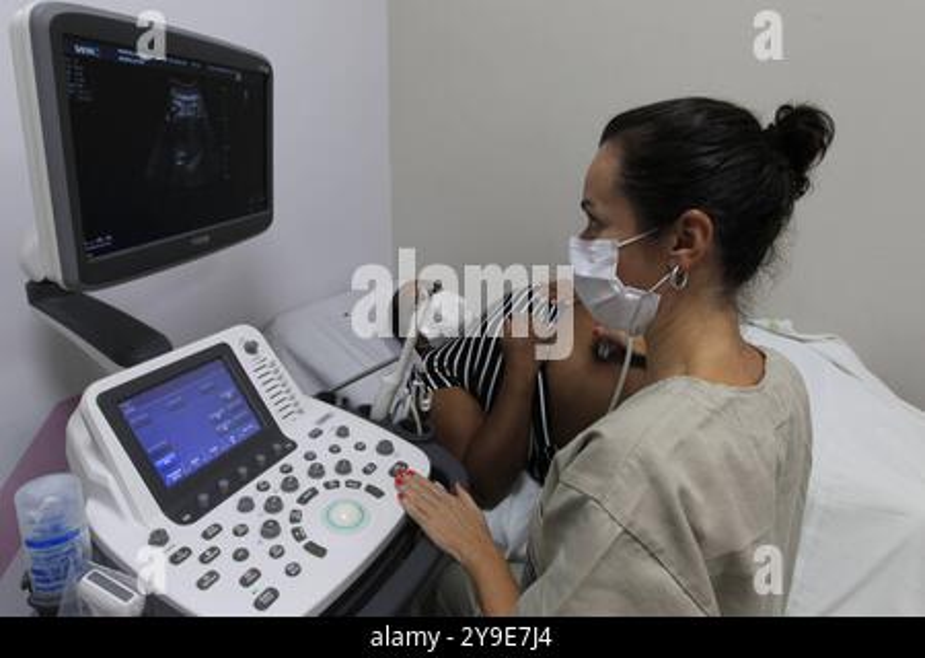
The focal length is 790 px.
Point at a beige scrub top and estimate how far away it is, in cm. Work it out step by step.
Location: (677, 504)
Edge pixels: (519, 603), (810, 424)
Size in the image = √((810 - 519)² + (603 - 424)²) = 342 px
True size ≈ 37.2 cm
Depth = focal length × true size / size in the image = 790 × 37.2 / 342 = 85.9 cm
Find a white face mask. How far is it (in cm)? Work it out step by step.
Location: (611, 288)
Edge pixels: (576, 239), (646, 330)
Size in the image = √((646 - 576)² + (330 - 239)²) = 115 px
True size ≈ 15.3 cm
Depth = focal length × true size / size in the image = 790 × 15.3 / 115 = 105.1 cm
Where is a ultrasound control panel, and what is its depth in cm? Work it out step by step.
Location: (237, 480)
Edge pixels: (68, 426), (397, 533)
Size in the image = √((397 - 68)² + (533 - 426)²) = 346 px
True size ≈ 42.3 cm
Depth = focal length × true size / size in the image = 790 × 42.3 / 346 = 96.6 cm
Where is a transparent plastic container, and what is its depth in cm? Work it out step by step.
Location: (54, 535)
Edge pixels: (52, 476), (54, 605)
Size in the image = √((54 - 52)² + (605 - 476)²) = 129 px
True size ≈ 14.4 cm
Depth = focal length × true size / size in the image = 790 × 14.4 / 129 = 88.2 cm
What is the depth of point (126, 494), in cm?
91.4
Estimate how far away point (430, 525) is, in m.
1.007
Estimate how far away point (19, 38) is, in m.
0.814
